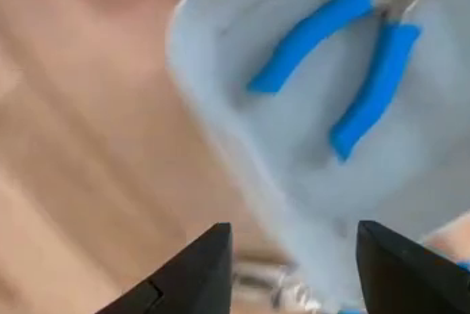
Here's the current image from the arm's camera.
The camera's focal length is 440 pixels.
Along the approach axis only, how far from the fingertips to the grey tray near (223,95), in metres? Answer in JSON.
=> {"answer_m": 0.133}
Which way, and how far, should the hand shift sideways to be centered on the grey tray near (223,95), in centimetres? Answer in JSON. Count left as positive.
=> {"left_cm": 3.0}
